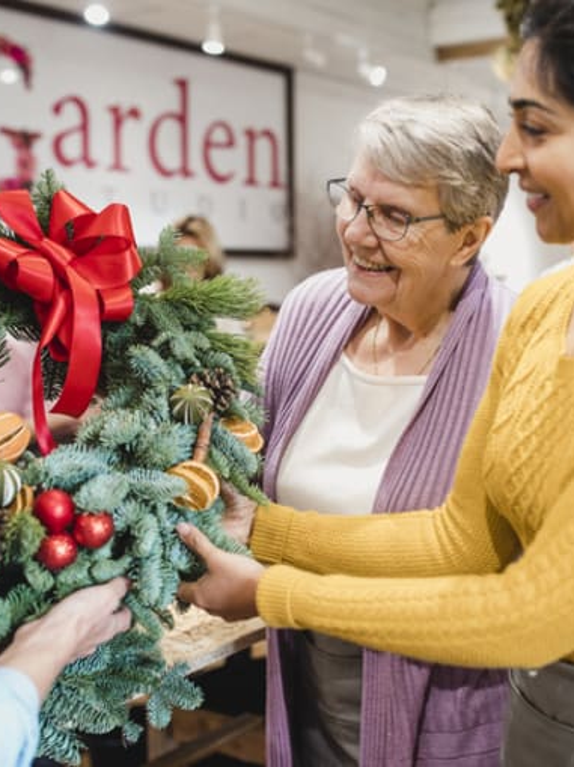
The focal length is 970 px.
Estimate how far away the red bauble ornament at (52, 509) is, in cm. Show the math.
Edge pixels: (54, 488), (54, 534)
Real size ~ 4.8 cm
Apparent size = 534 - 488 = 46 px
Depth = focal length * real size / apparent size = 970 * 4.8 / 46 = 101.2 cm
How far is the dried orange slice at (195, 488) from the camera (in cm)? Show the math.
Edge pixels: (170, 474), (216, 474)
Real size ~ 5.6 cm
Apparent size = 216 - 170 = 46 px
Depth = focal length * real size / apparent size = 970 * 5.6 / 46 = 118.1 cm
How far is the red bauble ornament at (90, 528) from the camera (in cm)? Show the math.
Edge pixels: (72, 531), (114, 531)
Real size ~ 4.5 cm
Apparent size = 114 - 72 = 42 px
Depth = focal length * real size / apparent size = 970 * 4.5 / 42 = 103.9 cm
